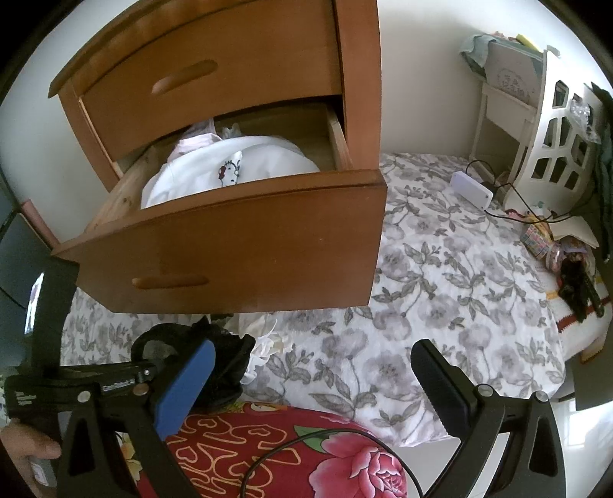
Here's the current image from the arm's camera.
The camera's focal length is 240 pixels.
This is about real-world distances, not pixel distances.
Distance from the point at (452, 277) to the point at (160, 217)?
17.0 inches

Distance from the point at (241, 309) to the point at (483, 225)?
20.6 inches

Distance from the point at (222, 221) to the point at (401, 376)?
11.9 inches

